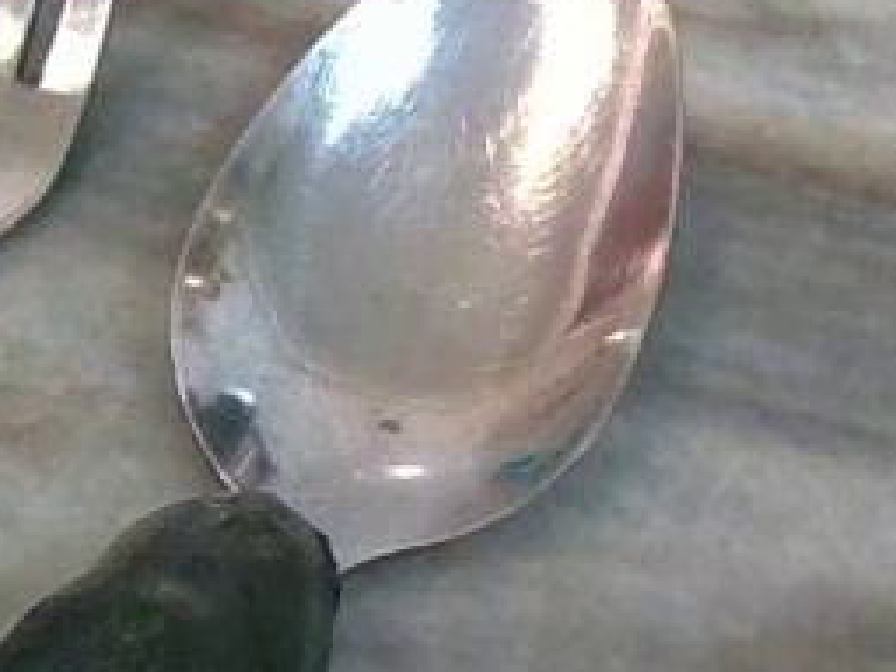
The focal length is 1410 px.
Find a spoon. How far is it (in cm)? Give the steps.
Pixel: (439, 232)
Opposite edges: (273, 95), (635, 358)
Size in the image = √((635 - 273)² + (358 - 95)²) = 447 px
True size ≈ 4.0 cm
Distance = focal length × true size / size in the image = 1410 × 4.0 / 447 = 12.6 cm
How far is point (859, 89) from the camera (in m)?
0.16
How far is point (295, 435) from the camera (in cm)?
11.5
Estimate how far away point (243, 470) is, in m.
0.11
